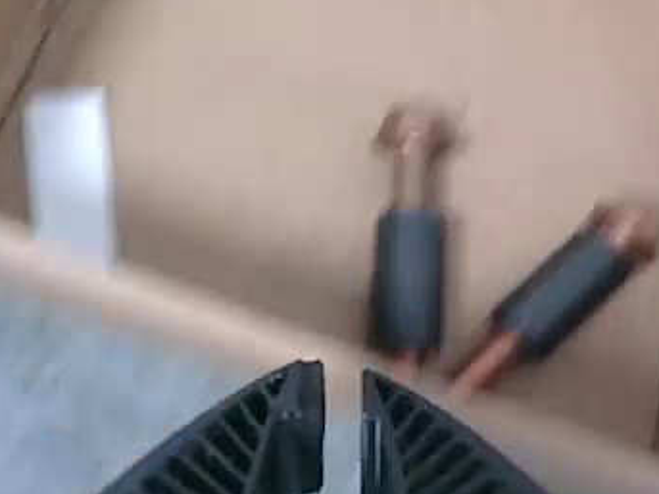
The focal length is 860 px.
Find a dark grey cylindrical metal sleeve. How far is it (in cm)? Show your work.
Location: (410, 239)
Edge pixels: (404, 353), (410, 211)
Span in pixels = √((410 − 404)² + (353 − 211)²) = 142 px
Actual span ≈ 3.4 cm
Distance = focal length × actual span ÷ span in pixels = 860 × 3.4 ÷ 142 = 20.6 cm
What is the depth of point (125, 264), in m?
0.212
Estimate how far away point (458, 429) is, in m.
0.112
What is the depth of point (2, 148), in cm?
21.4
